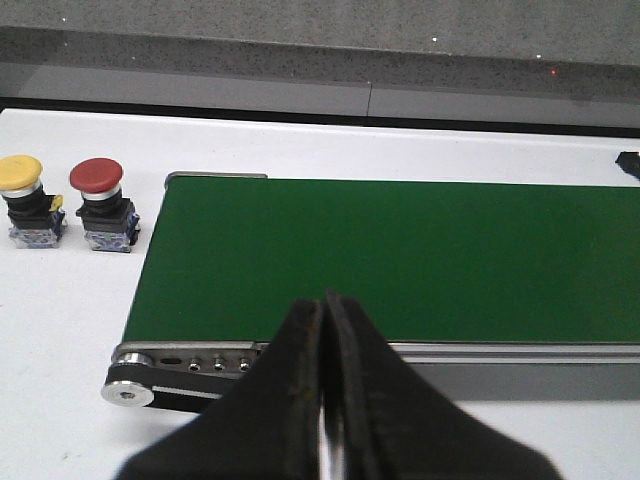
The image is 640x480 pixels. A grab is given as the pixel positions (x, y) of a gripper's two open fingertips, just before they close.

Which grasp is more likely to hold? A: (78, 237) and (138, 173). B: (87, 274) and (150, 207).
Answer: A

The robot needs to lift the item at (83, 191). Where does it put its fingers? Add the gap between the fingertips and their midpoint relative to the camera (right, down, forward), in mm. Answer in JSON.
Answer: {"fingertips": [[64, 211], [143, 191]], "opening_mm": 60, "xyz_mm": [-174, -13, 398]}

